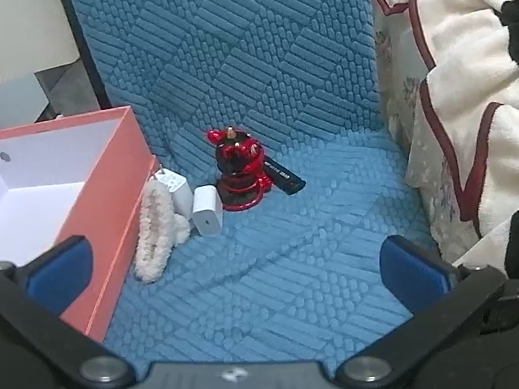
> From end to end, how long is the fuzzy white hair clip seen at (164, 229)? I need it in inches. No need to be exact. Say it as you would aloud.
four inches
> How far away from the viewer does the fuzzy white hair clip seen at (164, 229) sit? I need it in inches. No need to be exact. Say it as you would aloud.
nineteen inches
